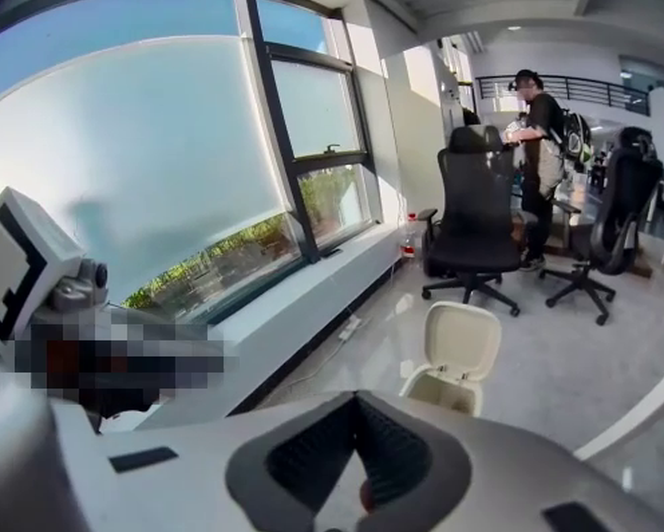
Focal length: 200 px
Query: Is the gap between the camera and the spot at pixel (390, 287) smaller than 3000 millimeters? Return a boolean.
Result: true
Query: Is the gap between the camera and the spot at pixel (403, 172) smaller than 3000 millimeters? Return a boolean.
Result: true
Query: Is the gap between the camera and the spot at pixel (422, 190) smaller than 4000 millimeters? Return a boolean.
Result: true
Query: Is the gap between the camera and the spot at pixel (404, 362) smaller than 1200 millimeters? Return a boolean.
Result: true
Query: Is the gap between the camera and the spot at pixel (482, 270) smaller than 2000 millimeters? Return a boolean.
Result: true
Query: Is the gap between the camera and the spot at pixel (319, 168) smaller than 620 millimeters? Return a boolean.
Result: false
